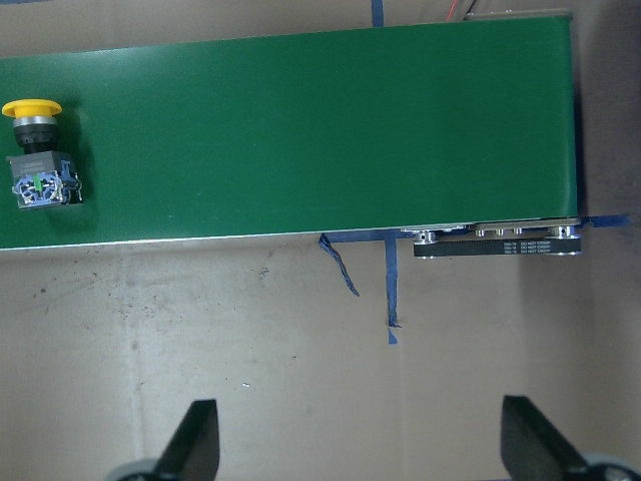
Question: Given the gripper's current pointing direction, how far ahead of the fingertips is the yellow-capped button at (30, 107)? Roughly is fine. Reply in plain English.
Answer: The forward distance from the fingertips along the approach axis to the yellow-capped button at (30, 107) is 20 cm.

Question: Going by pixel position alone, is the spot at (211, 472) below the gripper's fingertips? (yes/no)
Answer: Yes.

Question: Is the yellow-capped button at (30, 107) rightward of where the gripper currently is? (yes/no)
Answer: No.

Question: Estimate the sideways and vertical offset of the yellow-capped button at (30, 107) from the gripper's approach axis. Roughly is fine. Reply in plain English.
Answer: In the gripper's own frame, pointing the fingers straight at the yellow-capped button at (30, 107) calls for a shift of 23 cm left and 14 cm up.

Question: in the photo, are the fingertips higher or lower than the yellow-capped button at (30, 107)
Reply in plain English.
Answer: In the photo, the fingertips appear lower than the yellow-capped button at (30, 107).

